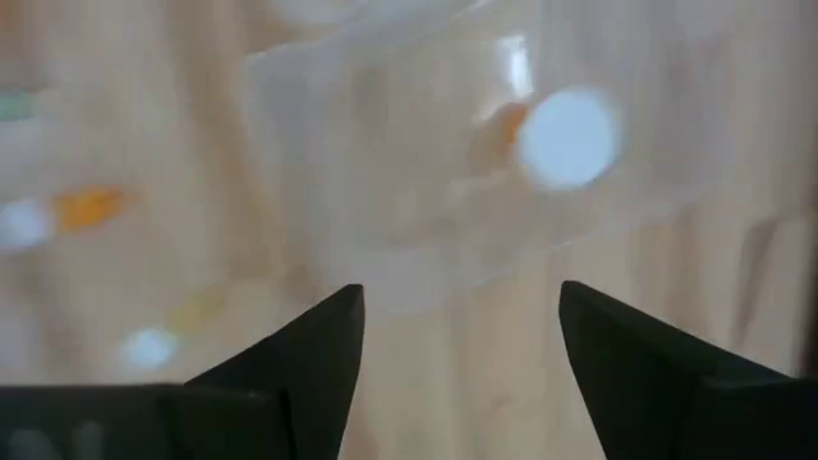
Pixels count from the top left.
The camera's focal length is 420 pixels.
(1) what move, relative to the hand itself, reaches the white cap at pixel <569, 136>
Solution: 64 mm right, 30 mm up and 103 mm forward, relative to the hand.
